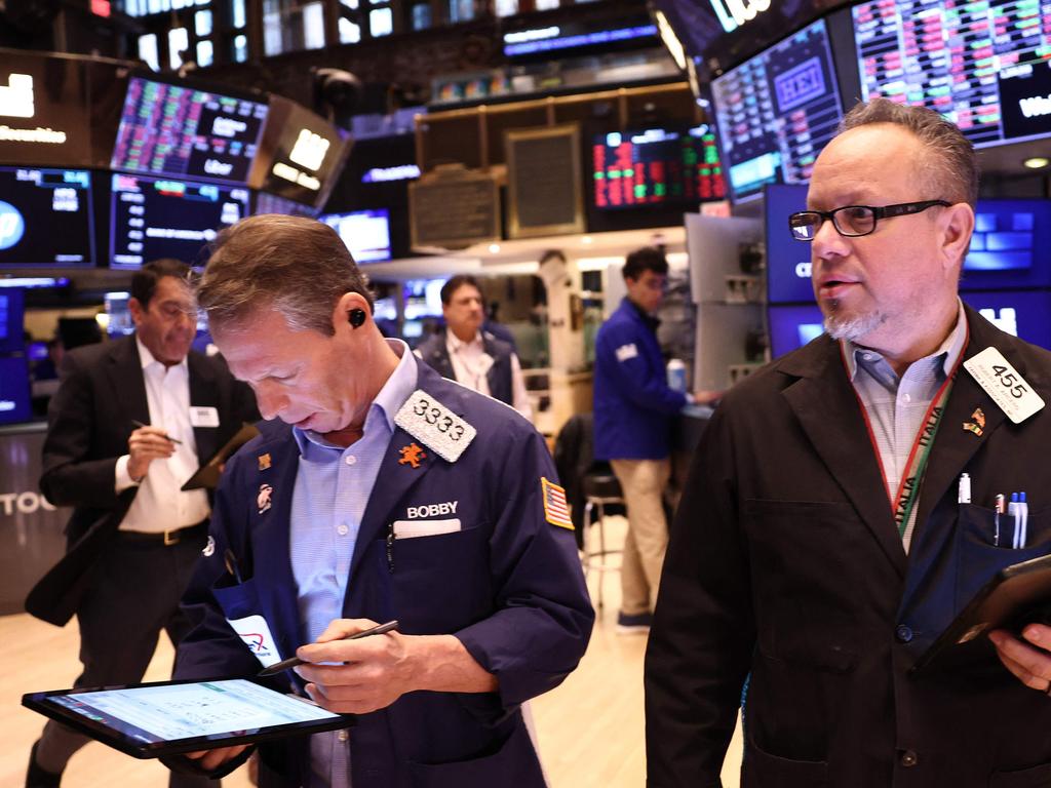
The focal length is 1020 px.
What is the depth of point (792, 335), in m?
3.893
